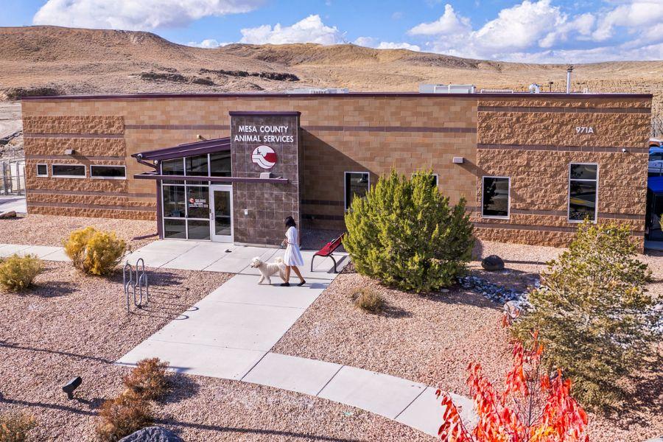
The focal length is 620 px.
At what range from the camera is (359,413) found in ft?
29.9

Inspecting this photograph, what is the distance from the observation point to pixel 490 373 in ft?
33.9

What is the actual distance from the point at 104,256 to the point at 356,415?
966 cm

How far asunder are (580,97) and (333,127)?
8017 millimetres

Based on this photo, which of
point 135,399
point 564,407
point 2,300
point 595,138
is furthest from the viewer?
point 595,138

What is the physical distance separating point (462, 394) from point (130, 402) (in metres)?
5.03

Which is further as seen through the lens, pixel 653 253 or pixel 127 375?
pixel 653 253

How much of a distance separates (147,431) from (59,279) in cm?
978

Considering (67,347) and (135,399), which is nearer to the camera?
(135,399)

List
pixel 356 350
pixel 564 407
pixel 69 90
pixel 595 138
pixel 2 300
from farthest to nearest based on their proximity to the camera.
pixel 69 90
pixel 595 138
pixel 2 300
pixel 356 350
pixel 564 407

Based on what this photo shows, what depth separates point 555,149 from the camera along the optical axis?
768 inches

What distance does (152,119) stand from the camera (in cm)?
2342

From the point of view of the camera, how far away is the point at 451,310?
13695mm

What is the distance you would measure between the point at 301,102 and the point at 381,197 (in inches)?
312

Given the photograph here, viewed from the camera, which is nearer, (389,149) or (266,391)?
(266,391)

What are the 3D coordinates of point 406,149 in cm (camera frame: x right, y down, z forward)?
(253, -240, 2088)

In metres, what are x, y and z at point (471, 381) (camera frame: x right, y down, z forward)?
(1.29, 1.49, 5.72)

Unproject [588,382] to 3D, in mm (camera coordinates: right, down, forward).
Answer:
(3835, 2415, 9219)

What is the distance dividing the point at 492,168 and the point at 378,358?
1090cm

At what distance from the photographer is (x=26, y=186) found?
84.0 feet

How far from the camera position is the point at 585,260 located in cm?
1047

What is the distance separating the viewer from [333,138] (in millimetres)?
21516

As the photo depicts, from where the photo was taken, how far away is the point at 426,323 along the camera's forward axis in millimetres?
12859
